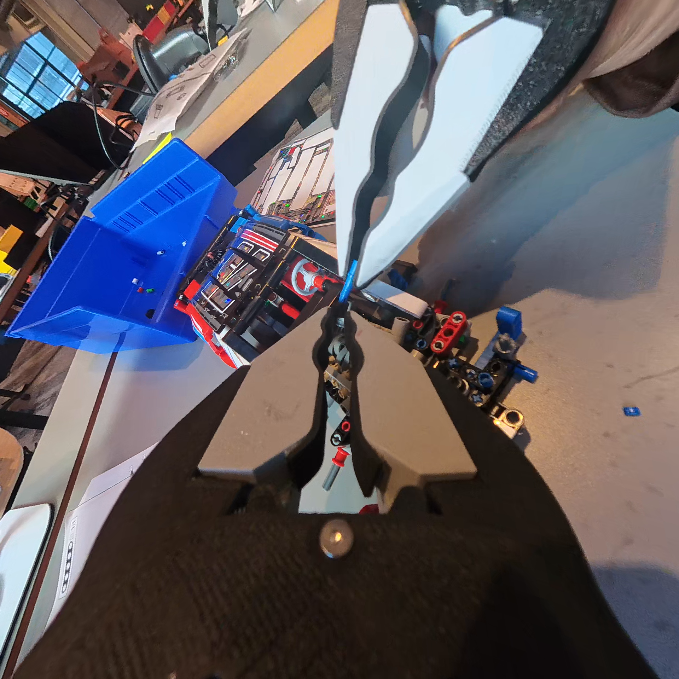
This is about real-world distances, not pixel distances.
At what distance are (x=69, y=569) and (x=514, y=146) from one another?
0.505m

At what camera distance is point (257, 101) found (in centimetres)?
35.9

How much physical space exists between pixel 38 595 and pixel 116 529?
15.40 inches

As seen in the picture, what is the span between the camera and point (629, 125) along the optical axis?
16.0 centimetres

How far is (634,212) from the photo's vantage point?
0.141 m

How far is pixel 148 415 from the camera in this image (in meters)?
0.303

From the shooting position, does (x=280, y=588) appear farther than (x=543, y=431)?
No

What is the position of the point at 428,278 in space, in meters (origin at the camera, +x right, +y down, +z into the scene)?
(0.059, -0.040, 0.189)

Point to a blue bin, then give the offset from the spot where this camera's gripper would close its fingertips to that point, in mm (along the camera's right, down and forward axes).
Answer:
[110,264], offset (-378, -108, 318)

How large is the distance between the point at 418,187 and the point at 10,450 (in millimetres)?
452

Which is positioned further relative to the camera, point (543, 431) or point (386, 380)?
point (543, 431)

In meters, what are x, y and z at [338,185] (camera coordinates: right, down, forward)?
(0.000, -0.070, 0.130)

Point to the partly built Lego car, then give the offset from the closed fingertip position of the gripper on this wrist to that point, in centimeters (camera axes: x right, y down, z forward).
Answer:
[238,286], offset (-6.1, -1.7, 2.1)

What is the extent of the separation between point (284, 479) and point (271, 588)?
0.025m

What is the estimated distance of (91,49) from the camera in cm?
471.4

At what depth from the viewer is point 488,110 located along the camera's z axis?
0.096 m

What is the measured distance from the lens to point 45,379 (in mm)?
2792

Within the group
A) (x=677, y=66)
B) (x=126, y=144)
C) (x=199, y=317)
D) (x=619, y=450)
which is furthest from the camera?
(x=126, y=144)

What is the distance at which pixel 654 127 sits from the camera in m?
0.152

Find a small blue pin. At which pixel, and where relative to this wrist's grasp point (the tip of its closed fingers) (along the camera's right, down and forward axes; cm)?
[348,281], offset (0.5, -1.5, -0.8)
